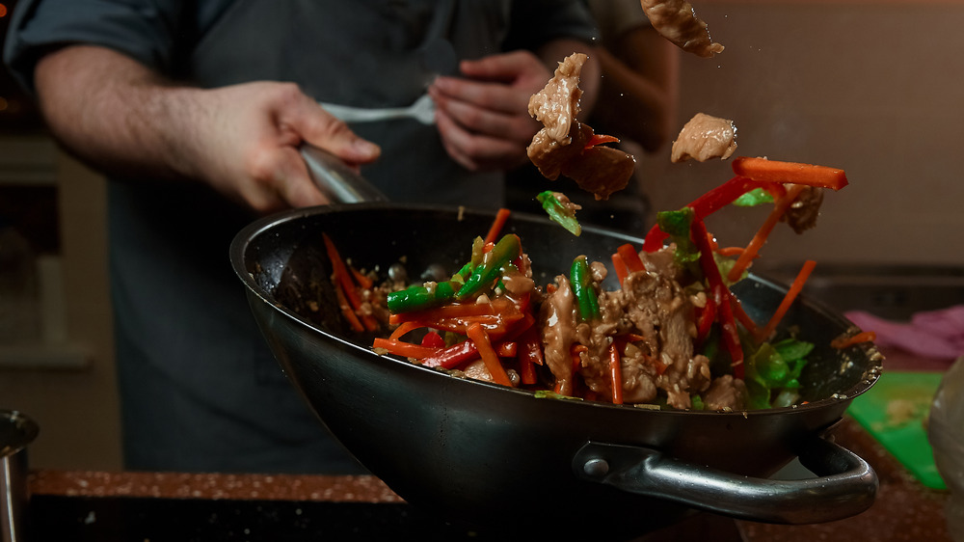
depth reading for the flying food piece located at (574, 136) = 520 millimeters.
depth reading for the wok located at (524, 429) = 458 millimeters.
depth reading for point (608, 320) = 545 millimeters.
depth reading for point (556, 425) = 454 millimeters.
